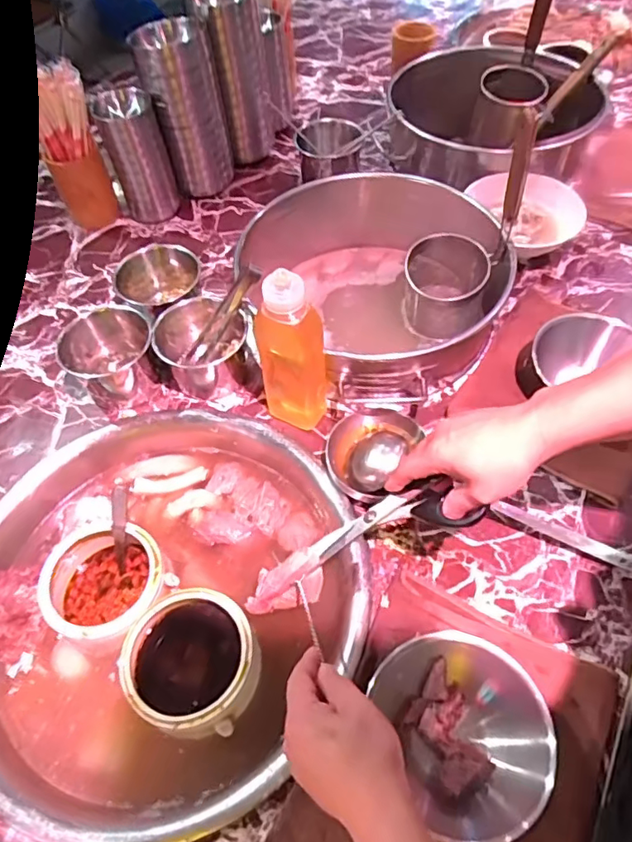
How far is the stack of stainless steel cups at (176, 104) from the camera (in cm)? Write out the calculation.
Endpoints: (161, 19), (214, 195)
Actual size ≈ 30.0 cm
Size in the image = √((214 - 161)² + (195 - 19)²) = 184 px
Focal length ≈ 550 px
Depth = focal length · actual size / size in the image = 550 · 30.0 / 184 = 89.7 cm
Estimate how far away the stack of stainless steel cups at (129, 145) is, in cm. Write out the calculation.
Endpoints: (113, 86), (164, 221)
Actual size ≈ 23.1 cm
Size in the image = √((164 - 113)² + (221 - 86)²) = 144 px
Depth = focal length · actual size / size in the image = 550 · 23.1 / 144 = 88.2 cm
